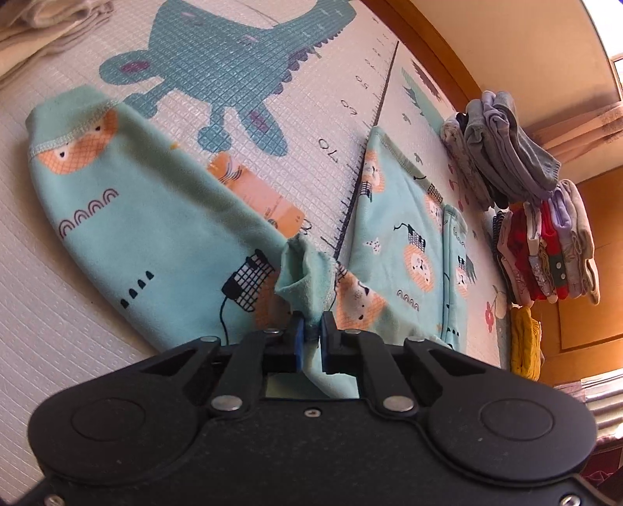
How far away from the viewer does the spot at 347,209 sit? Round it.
The depth is 11 inches.
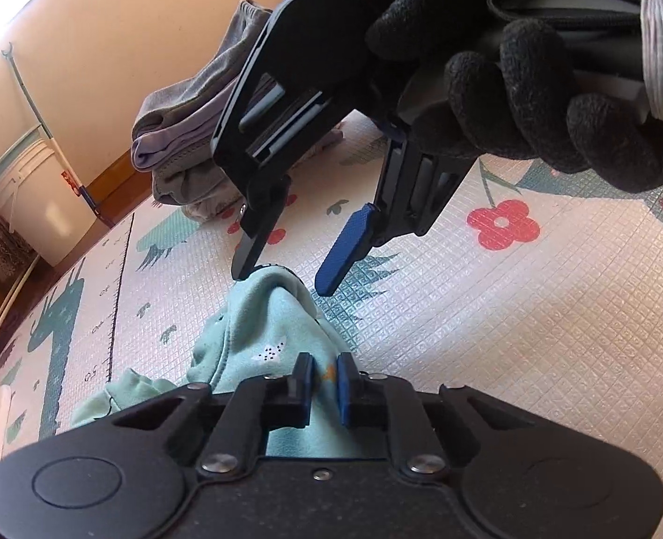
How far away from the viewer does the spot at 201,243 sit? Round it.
The depth is 18 inches.
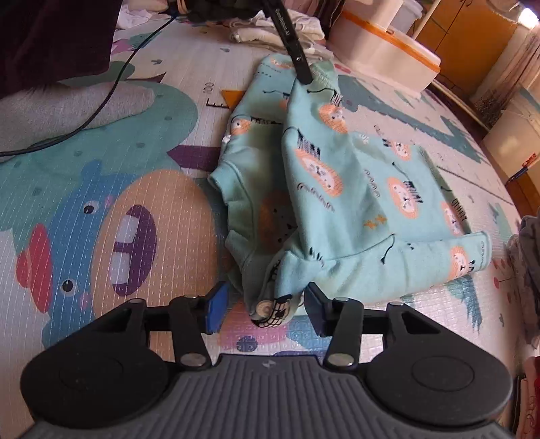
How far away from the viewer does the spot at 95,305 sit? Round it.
The depth is 6 inches.
